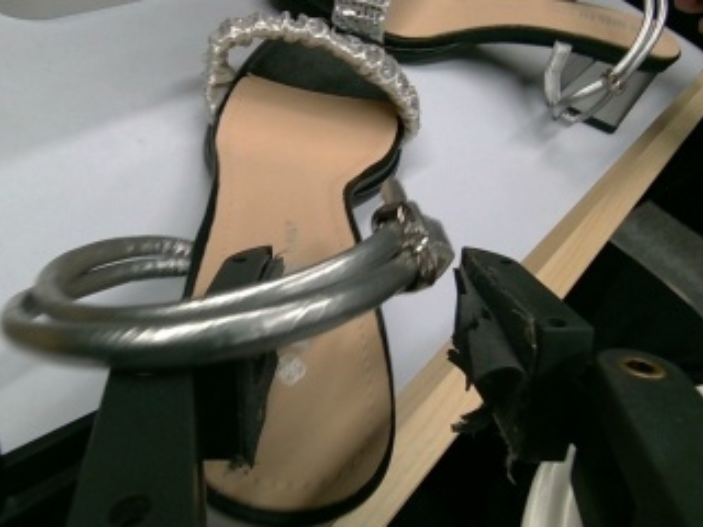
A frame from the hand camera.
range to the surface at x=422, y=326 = 18.8 centimetres
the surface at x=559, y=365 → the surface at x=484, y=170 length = 19.7 centimetres
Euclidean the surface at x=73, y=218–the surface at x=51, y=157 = 3.2 centimetres
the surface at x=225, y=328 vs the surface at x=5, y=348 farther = the surface at x=5, y=348
